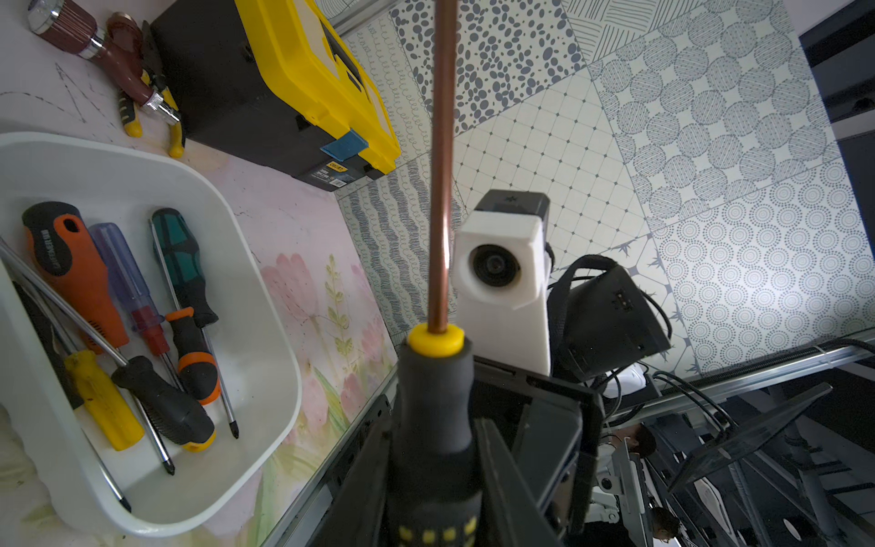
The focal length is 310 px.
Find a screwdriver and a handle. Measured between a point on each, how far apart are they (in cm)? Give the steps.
Screwdriver: at (177, 247), depth: about 27.8 cm
Handle: at (180, 418), depth: about 23.2 cm
Difference in the image plane: about 13.0 cm
Depth difference = 27.8 - 23.2 = 4.6 cm
Total distance = sqrt(difference in the image plane^2 + depth difference^2) = sqrt(13.0^2 + 4.6^2) = 13.8 cm
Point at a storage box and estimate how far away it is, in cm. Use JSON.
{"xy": [114, 181], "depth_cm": 24.7}
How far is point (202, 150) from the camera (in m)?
0.387
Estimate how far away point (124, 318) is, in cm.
24.4
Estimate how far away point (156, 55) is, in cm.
35.5
